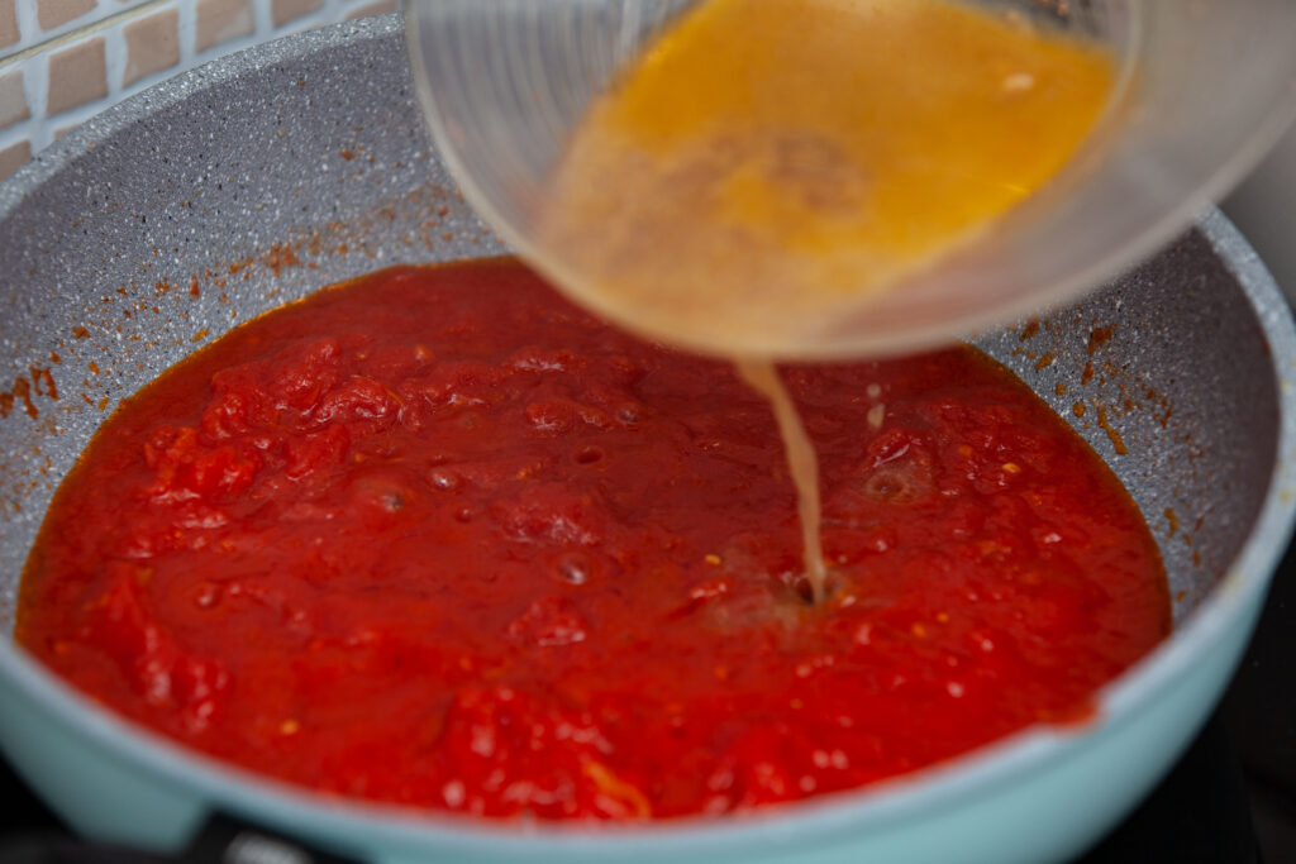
For my lab report, what is the width of the pouring liquid stream at pixel [796, 464] (centimeters)? Leave out the unit.
0.6
How long is it, the pouring liquid stream at pixel [796, 464] (centimeters)? Leave out the unit.
5.0
